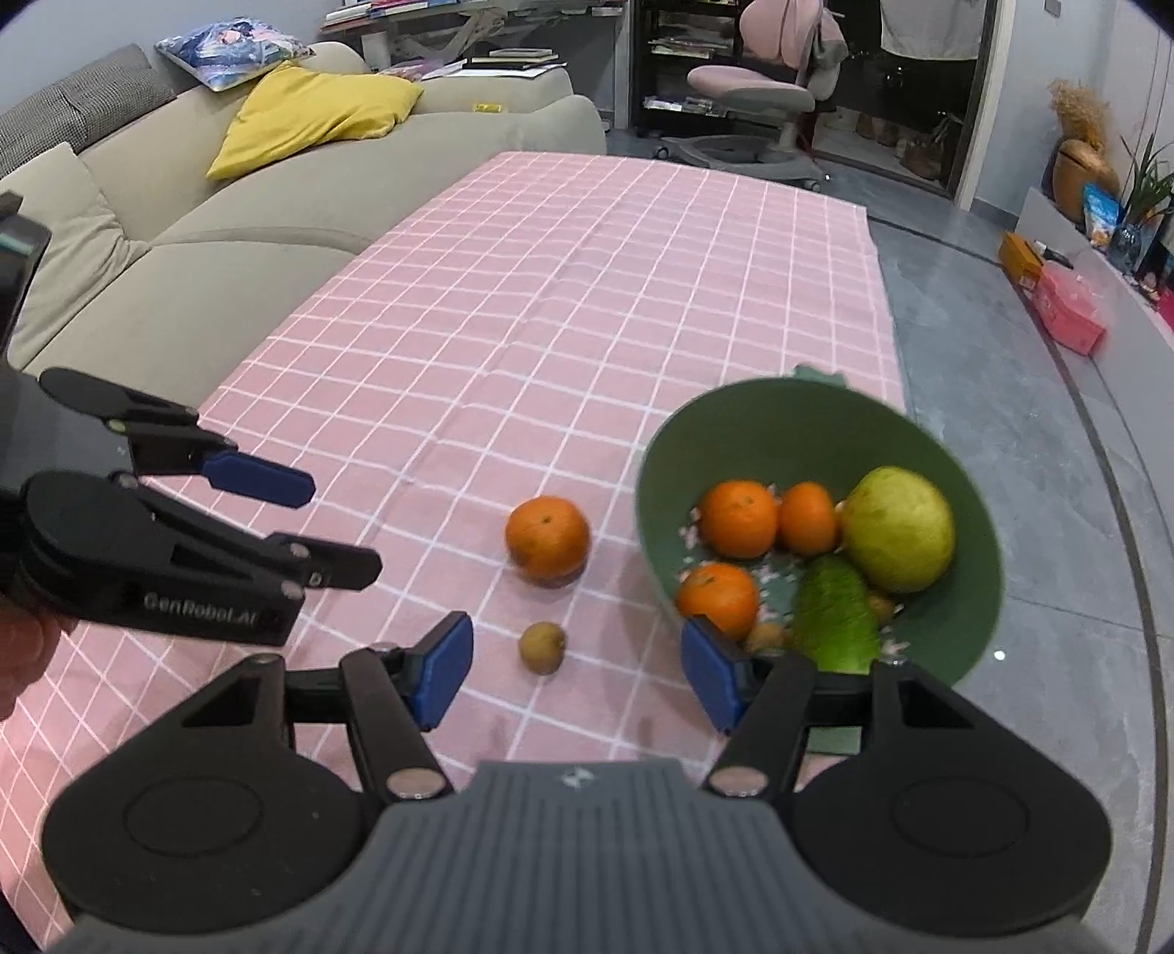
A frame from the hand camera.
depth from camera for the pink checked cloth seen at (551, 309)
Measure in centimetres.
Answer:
47.5 cm or so.
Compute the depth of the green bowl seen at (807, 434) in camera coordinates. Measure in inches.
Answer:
Roughly 12.0 in.
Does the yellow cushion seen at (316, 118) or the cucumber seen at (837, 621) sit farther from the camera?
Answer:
The yellow cushion is the more distant one.
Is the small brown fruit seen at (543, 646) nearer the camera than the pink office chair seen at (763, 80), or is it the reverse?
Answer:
The small brown fruit is nearer the lens.
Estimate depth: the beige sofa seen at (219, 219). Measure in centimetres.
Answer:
Close to 71.8 cm.
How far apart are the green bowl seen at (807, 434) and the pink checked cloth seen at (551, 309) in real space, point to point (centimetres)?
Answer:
Somewhere around 26.8 cm.
